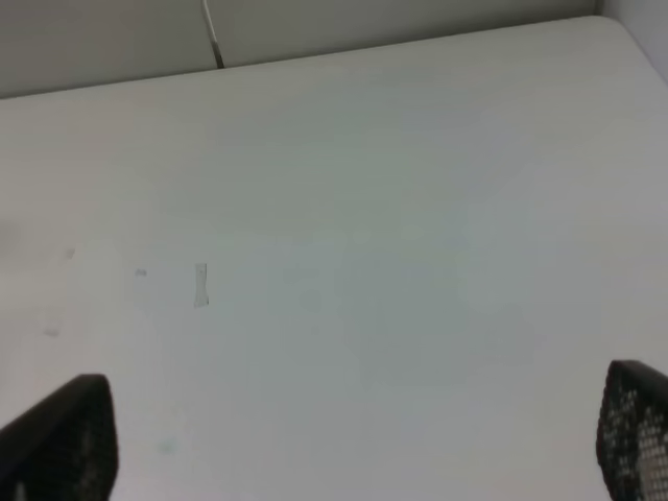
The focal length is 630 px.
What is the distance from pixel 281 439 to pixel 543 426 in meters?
0.159

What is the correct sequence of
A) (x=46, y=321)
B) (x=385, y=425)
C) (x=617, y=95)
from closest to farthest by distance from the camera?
(x=385, y=425) → (x=46, y=321) → (x=617, y=95)

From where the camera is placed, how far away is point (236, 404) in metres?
0.414

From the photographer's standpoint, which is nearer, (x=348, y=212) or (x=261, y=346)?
(x=261, y=346)

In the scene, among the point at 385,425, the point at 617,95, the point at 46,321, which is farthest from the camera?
the point at 617,95

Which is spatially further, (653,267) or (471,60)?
(471,60)

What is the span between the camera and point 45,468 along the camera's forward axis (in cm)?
8.7

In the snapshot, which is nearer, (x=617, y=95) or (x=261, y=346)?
(x=261, y=346)

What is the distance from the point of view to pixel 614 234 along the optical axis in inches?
18.66

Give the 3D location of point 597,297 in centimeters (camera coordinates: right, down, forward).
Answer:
(17.9, 3.1, 44.0)

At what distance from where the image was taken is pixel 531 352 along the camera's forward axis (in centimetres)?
41.8

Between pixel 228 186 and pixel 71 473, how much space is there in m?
0.463

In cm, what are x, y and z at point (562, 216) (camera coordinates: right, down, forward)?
(17.2, -2.8, 48.9)

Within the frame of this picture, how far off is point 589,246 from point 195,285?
292 millimetres

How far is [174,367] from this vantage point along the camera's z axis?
0.435 meters

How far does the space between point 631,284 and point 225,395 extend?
0.288m

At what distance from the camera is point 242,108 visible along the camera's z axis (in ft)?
2.004

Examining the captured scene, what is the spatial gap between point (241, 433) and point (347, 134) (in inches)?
11.36

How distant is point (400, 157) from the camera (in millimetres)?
547

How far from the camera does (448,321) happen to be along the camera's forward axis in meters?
0.438

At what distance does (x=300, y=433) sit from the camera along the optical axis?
39.7 centimetres

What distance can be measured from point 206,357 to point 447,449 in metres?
0.172

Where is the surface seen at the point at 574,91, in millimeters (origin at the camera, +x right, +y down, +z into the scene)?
(215, -146, 581)
